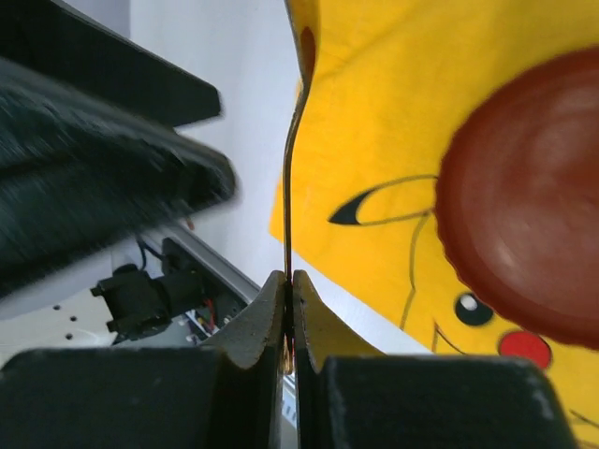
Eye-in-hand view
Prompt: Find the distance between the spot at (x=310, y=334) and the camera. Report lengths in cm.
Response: 8.5 centimeters

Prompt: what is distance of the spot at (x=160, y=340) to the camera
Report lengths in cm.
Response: 70.1 centimeters

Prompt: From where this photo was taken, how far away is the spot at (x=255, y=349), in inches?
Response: 2.9 inches

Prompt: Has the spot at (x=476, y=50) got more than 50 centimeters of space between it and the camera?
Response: No

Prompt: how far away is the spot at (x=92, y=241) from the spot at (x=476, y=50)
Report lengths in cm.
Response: 25.7 centimeters

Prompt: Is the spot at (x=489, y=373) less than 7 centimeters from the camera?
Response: Yes

